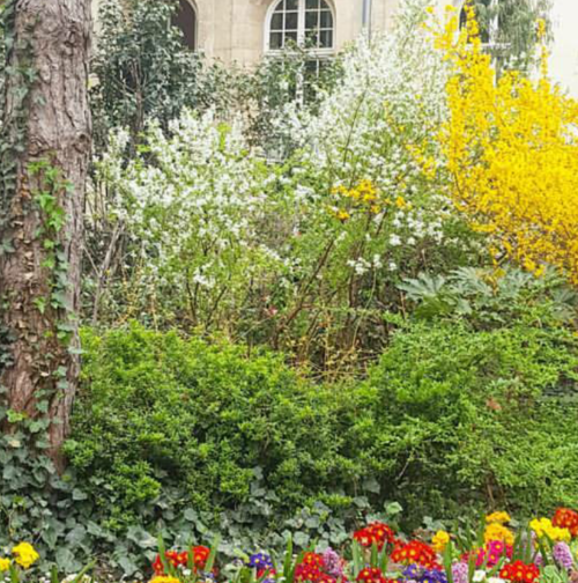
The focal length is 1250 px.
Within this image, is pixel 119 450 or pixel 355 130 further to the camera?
pixel 355 130

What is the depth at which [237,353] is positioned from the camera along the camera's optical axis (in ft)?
18.2

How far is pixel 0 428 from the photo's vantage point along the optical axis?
16.4 ft

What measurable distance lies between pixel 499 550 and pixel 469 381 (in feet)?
3.68

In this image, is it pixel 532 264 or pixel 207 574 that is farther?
pixel 532 264

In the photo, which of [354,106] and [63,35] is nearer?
[63,35]

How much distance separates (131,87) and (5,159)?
6.10 m

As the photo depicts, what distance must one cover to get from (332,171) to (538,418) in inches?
105

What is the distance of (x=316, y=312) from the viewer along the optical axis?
7257mm

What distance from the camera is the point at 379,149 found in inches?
312

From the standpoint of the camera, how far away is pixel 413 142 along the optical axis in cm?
777

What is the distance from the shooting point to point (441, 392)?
518cm

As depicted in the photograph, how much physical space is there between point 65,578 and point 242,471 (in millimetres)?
787

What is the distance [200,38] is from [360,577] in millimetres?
10880

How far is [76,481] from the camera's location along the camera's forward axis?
16.4 feet

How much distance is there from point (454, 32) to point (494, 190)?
1241 mm

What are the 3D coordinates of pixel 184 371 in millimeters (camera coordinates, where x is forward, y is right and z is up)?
(5271, -438, -334)

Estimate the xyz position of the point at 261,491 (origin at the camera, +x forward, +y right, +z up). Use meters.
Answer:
(5.03, -0.11, -0.79)

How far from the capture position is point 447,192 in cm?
742

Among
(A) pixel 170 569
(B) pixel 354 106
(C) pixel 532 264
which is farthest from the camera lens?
(B) pixel 354 106

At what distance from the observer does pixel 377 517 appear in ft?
17.0

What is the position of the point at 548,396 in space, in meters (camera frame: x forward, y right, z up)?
(6.00, 1.24, -0.50)

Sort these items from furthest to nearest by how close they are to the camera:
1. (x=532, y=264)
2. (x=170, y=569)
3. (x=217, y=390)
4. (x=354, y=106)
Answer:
1. (x=354, y=106)
2. (x=532, y=264)
3. (x=217, y=390)
4. (x=170, y=569)
